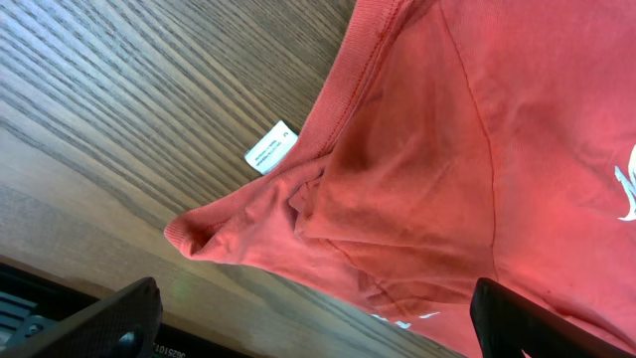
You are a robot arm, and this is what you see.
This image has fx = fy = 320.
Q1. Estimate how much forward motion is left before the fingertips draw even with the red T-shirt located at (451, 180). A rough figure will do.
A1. Along the tool axis, the red T-shirt located at (451, 180) sits beyond the tool tip by 107 mm.

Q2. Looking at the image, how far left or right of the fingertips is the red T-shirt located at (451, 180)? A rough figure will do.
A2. Lining my fingers up with the red T-shirt located at (451, 180) takes a sideways move of 82 mm right.

